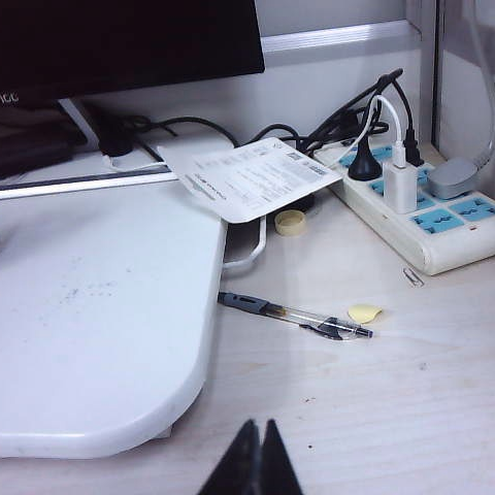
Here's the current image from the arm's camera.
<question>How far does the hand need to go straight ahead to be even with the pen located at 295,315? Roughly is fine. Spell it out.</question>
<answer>Two hundred twenty millimetres.</answer>
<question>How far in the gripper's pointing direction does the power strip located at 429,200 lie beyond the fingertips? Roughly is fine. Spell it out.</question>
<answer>Three hundred twenty-eight millimetres.</answer>
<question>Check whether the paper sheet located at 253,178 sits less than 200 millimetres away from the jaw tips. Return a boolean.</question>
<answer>False</answer>
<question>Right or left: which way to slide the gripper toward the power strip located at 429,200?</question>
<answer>Right.</answer>
